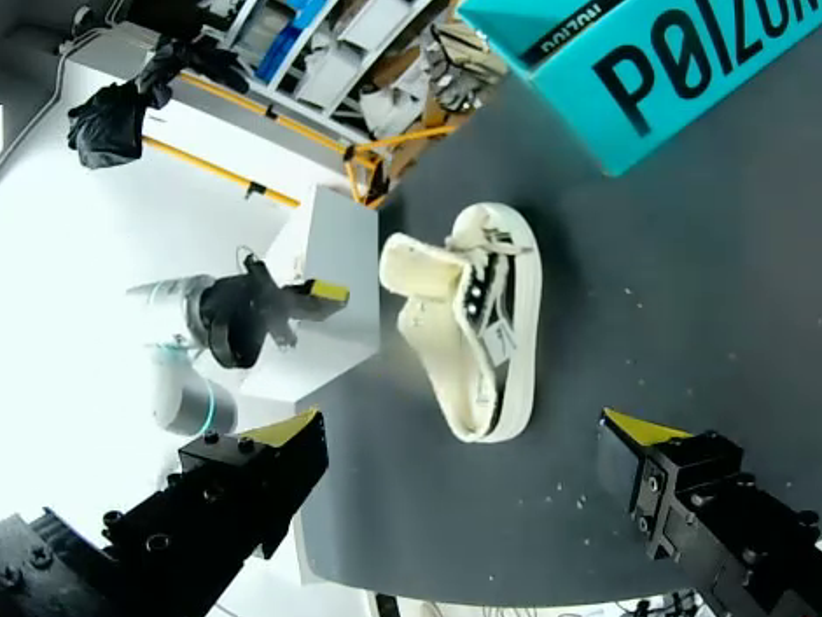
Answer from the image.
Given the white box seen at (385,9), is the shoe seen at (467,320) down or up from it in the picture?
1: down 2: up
1: down
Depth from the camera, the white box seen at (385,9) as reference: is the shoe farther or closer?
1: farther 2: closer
2: closer
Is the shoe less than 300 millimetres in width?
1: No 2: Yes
2: Yes
